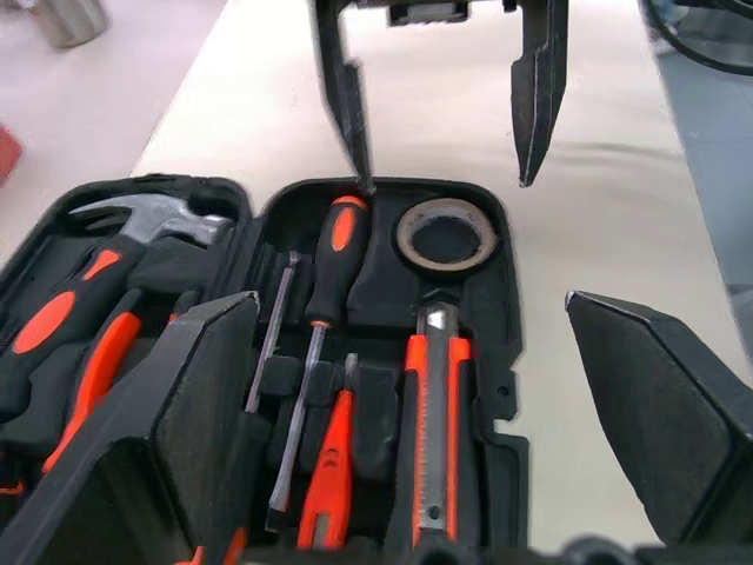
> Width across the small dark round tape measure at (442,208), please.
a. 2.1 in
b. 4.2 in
a. 2.1 in
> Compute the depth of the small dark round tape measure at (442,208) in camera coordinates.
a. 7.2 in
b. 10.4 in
b. 10.4 in
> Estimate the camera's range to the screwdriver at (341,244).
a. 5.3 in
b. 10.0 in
b. 10.0 in
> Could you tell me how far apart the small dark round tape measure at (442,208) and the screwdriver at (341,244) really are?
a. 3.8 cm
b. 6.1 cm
b. 6.1 cm
